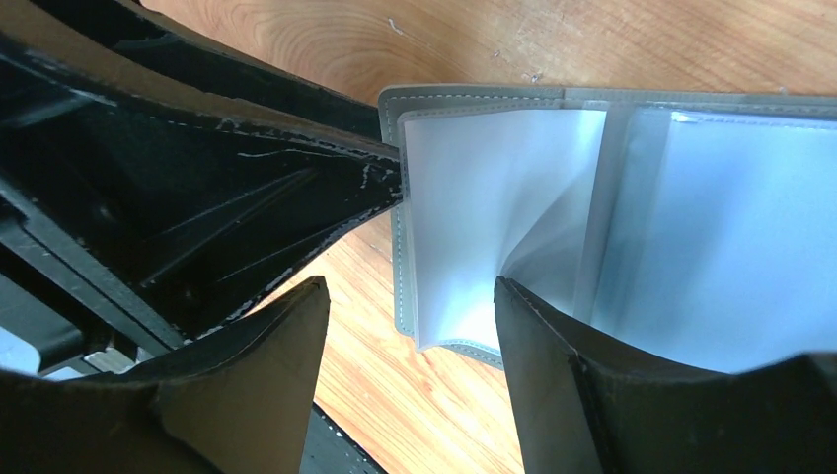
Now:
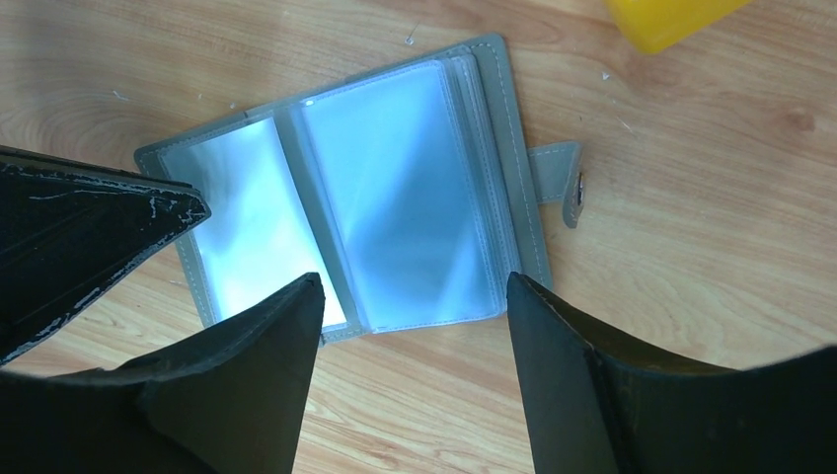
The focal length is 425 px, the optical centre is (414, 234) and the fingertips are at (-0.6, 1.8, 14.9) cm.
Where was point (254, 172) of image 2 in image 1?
[548, 173]
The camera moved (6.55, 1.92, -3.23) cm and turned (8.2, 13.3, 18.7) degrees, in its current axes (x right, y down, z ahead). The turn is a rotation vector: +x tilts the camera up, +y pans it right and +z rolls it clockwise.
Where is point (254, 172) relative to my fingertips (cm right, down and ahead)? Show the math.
Match in image 1: (548, 173)
Lens distortion: small
With the camera's turn undone = (548, 173) rotated by (-8.2, -13.3, -18.7) degrees = (430, 213)
Parallax in x = 430 - 254 = 176 px
Pixels from centre = 430 - 414 = 16 px
Depth = (focal length * move right - pixels from centre * move ahead) / parallax = (425 * 6.55 - 16 * (-3.23)) / 176 = (2783.75 - (-51.68)) / 176 = 2835.43 / 176 = 16.1 cm
Right of the camera = (x - centre x) * depth / focal length = (254 - 414) * 16.1 / 425 = -6.1 cm
Down from the camera = (y - centre y) * depth / focal length = (172 - 234) * 16.1 / 425 = -2.3 cm
From the fingertips = (right, down, depth) - fingertips = (-6.1, -2.3, 16.1) - (-0.6, 1.8, 14.9) = (-5.5, -4.1, 1.2) cm
Would the fingertips close on that exact spot? no
